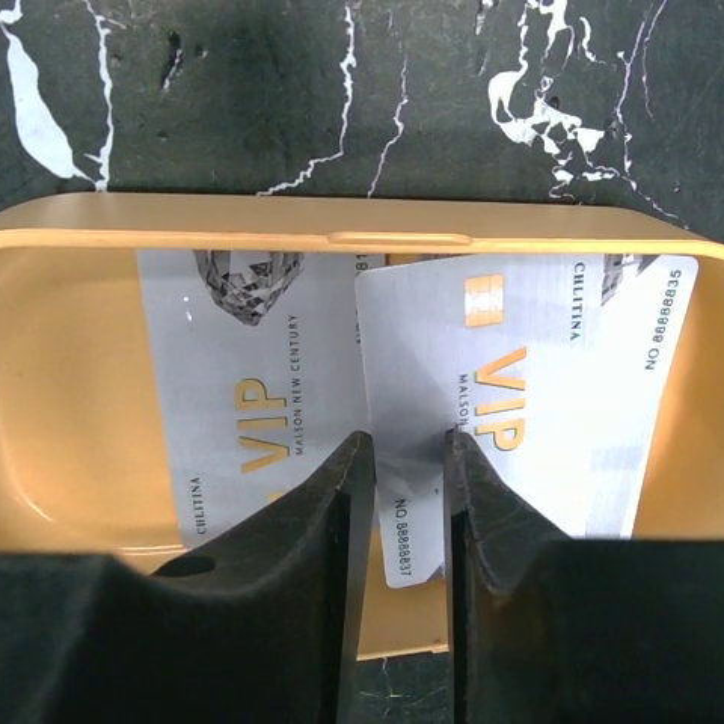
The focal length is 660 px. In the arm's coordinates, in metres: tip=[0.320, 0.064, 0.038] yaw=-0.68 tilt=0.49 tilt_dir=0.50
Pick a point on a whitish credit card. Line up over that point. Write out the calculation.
Whitish credit card: pixel (477, 323)
Spot straight below the gripper: (403, 439)
Gap right in the picture ≈ 0.017 m
Gap up in the picture ≈ 0.028 m
Picture right, in the arm's axes = (cos(yaw), sin(yaw)) = (cos(-0.68), sin(-0.68)) = (0.778, -0.629)
Picture up, in the arm's axes = (-sin(yaw), cos(yaw)) = (0.629, 0.778)
Move = gap right × picture right + gap up × picture up = 0.017 × (0.778, -0.629) + 0.028 × (0.629, 0.778) = (0.031, 0.011) m
Target = tip + move = (0.320, 0.064) + (0.031, 0.011) = (0.351, 0.075) m
Length of the move = √(0.031² + 0.011²) = 0.033 m
Lined up to begin with (within 0.02 m)? 0.033 ≥ 0.02, so no
